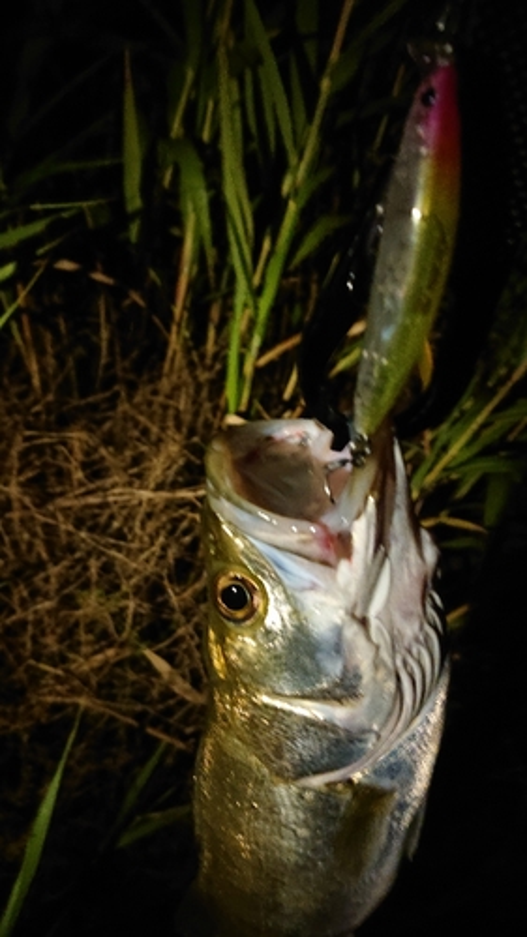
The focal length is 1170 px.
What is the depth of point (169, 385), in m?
0.589
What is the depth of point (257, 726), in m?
0.438
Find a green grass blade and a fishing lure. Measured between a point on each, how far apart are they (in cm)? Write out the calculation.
Green grass blade: pixel (132, 156), depth ≈ 54.0 cm
Fishing lure: pixel (413, 240), depth ≈ 33.9 cm
Offset in the image plane ≈ 13.0 cm
Depth offset = 54.0 − 33.9 = 20.1 cm
Straight-line distance = √(offset in the image plane² + depth offset²) = √(13.0² + 20.1²) = 23.9 cm
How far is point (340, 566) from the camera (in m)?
0.403
